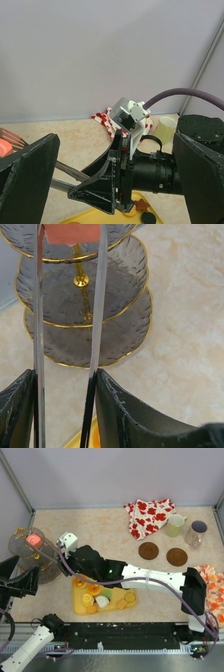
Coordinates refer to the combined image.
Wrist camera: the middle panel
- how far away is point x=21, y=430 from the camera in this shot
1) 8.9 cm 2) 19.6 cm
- 1
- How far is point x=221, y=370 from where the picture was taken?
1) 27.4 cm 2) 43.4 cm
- 2
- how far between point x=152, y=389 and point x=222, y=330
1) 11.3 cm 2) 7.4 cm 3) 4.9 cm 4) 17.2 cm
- 4
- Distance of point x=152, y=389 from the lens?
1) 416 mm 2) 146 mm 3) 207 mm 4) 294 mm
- 1
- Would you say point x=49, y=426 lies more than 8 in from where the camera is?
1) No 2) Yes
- 2
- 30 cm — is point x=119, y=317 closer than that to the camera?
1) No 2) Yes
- 1
